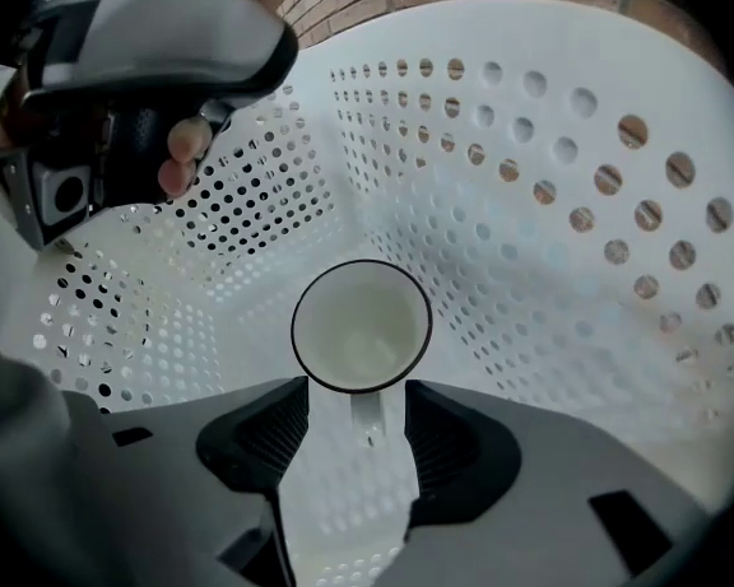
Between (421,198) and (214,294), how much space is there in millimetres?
241

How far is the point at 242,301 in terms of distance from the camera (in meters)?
0.214

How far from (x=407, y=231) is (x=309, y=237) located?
0.124 m

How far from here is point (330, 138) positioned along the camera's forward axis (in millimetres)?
146

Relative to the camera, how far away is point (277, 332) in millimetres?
204

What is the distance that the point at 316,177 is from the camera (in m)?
0.173

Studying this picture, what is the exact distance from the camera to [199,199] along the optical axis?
0.124 metres

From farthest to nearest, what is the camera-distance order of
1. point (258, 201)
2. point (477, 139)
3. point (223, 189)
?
point (258, 201) → point (223, 189) → point (477, 139)

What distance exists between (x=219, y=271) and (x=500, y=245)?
0.816 ft

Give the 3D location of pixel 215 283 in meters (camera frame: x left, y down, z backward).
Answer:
(0.176, -0.011, -0.188)

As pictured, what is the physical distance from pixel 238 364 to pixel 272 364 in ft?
0.145

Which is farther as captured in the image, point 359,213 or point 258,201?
point 359,213

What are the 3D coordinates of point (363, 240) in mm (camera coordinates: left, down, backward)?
(4, -66, -232)

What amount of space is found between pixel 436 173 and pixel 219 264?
21.9 cm

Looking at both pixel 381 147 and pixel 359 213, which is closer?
pixel 381 147

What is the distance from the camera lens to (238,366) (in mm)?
188

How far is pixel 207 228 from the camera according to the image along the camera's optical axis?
14.5cm

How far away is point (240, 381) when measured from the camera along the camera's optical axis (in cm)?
18.0

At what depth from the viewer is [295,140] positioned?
0.452 ft

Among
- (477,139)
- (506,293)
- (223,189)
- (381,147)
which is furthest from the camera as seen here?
(223,189)

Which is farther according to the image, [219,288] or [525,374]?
[219,288]

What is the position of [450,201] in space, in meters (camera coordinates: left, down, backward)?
(-0.044, -0.047, -0.091)

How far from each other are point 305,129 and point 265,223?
100mm
